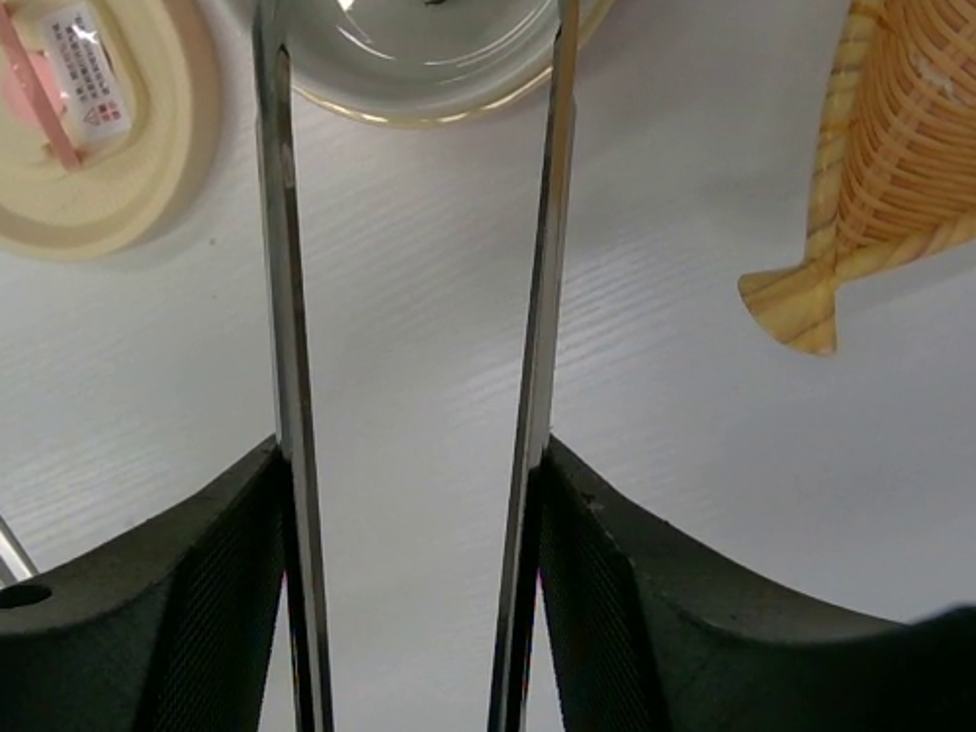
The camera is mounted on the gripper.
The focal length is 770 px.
(1) If only the right half of the picture were blacked out, would the pink handle seen at <32, 83> be mostly blacked out too?
Solution: No.
(2) If you stood behind the camera looking the way it points, which hand would be on the side of the pink handle seen at <32, 83>: left or right?
Solution: Left.
